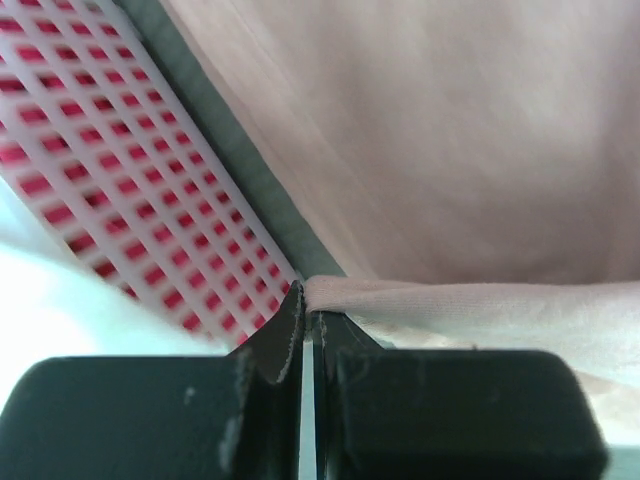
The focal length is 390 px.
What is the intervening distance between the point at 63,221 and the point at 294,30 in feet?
0.334

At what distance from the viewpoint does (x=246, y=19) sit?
0.495ft

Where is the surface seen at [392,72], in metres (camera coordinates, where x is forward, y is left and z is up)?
(0.132, -0.024, 0.057)

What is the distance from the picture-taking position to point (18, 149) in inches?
4.54

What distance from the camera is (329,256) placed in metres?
0.195

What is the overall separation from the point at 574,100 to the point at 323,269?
128 mm

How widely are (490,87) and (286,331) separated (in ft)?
0.310

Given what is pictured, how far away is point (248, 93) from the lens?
16.8 cm

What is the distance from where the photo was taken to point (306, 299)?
0.125 meters

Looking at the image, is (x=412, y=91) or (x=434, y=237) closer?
(x=412, y=91)

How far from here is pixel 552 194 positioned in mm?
125

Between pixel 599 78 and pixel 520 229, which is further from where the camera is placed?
pixel 520 229

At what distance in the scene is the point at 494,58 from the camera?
115mm

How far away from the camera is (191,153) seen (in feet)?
0.570

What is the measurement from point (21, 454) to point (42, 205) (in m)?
0.107

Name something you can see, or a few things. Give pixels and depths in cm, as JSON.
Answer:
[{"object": "basket", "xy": [111, 170], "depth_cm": 13.8}]

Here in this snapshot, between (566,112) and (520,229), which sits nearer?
(566,112)

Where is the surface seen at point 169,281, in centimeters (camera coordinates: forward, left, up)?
(13.9, 5.4, -1.4)
